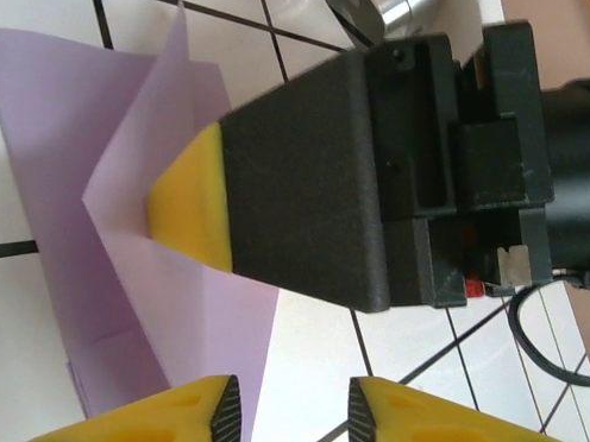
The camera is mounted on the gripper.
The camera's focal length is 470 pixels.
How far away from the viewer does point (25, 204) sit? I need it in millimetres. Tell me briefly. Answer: Point (25, 204) lies at roughly 137 millimetres from the camera.
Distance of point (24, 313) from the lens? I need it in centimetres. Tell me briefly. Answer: Along the camera's viewing axis, point (24, 313) is 12.9 centimetres out.
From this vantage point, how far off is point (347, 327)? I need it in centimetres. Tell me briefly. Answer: Along the camera's viewing axis, point (347, 327) is 23.0 centimetres out.
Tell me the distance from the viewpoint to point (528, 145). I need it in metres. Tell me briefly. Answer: The camera sees point (528, 145) at a depth of 0.103 metres.
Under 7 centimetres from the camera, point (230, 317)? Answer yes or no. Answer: No
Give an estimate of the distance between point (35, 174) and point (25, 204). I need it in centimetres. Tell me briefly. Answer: From point (35, 174) to point (25, 204) it is 1.1 centimetres.
